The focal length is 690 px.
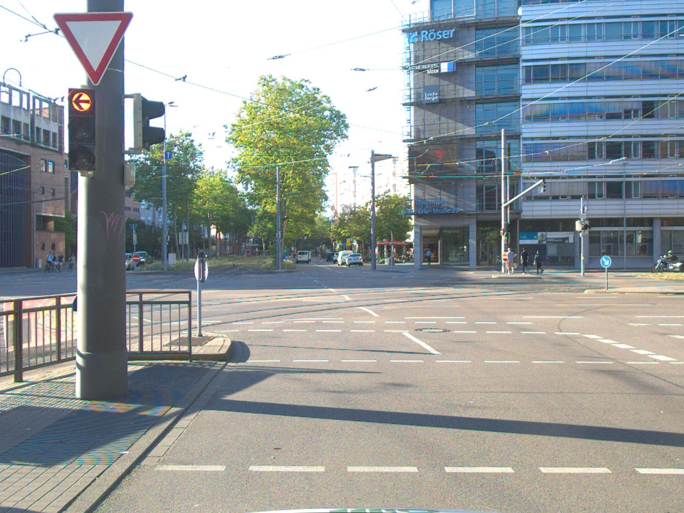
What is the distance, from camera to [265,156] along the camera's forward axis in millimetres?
71627

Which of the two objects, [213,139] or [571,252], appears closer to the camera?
[213,139]

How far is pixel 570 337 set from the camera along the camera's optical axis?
515 inches

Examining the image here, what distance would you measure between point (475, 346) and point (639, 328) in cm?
497

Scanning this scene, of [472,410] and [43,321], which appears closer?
[472,410]

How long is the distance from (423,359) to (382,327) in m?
4.69

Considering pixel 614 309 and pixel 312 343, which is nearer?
pixel 312 343

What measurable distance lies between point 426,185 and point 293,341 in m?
53.5

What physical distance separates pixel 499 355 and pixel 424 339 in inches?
84.0

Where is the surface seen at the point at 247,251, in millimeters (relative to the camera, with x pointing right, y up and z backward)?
(-10840, 586, -79446)

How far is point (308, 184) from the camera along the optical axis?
77.1 m

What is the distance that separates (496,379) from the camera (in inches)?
338

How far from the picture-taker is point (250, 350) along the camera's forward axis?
36.9 feet

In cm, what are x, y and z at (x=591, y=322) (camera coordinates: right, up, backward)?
(573, -145, -1582)

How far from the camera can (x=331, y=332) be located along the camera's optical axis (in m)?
13.7

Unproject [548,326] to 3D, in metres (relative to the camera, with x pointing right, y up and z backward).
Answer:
(4.46, -1.45, -14.90)

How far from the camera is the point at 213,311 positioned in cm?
1942

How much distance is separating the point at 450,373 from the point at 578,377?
1609 millimetres

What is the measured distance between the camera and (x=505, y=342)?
1228cm

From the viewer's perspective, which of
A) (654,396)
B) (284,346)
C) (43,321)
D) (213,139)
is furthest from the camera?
(213,139)

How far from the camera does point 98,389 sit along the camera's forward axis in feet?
23.9

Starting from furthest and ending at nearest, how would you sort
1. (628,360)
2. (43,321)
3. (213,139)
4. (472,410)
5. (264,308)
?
1. (213,139)
2. (264,308)
3. (628,360)
4. (43,321)
5. (472,410)

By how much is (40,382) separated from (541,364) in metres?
6.65
